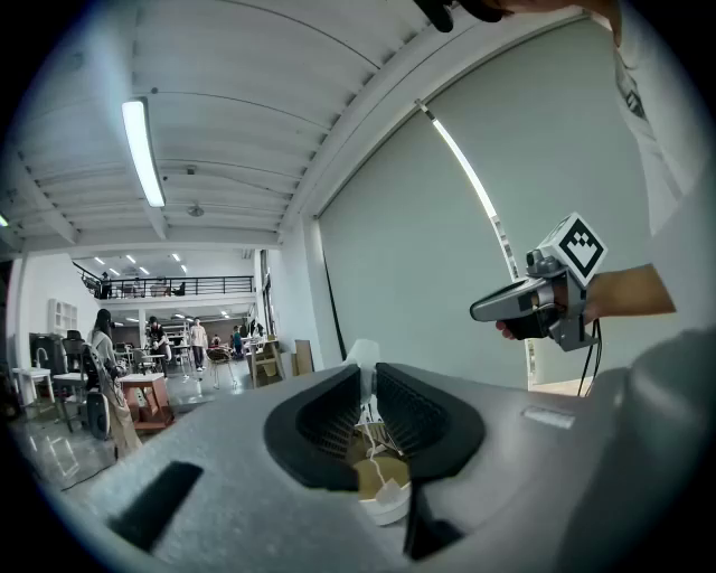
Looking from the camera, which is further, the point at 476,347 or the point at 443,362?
the point at 443,362

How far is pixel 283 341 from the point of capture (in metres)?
3.065

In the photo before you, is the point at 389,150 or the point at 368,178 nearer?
the point at 389,150

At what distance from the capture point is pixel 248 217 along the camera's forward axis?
220.3 cm

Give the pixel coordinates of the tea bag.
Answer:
(363, 355)

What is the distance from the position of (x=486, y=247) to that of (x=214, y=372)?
14.371ft

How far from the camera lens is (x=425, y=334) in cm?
109.1

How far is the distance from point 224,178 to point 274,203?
762 millimetres

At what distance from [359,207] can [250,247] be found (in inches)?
85.99

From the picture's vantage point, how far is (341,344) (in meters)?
1.912

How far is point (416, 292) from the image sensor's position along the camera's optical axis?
1140mm

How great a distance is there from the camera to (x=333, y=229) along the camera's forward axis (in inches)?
74.70

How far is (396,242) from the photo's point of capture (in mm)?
1248

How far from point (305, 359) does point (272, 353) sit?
1328 millimetres

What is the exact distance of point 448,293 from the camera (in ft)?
3.177

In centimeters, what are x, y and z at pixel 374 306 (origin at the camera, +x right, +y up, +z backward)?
(10.6, -19.2, -147.1)

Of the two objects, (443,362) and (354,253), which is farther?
(354,253)

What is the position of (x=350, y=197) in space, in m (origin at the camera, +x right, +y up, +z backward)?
(-0.119, 0.906, -1.644)
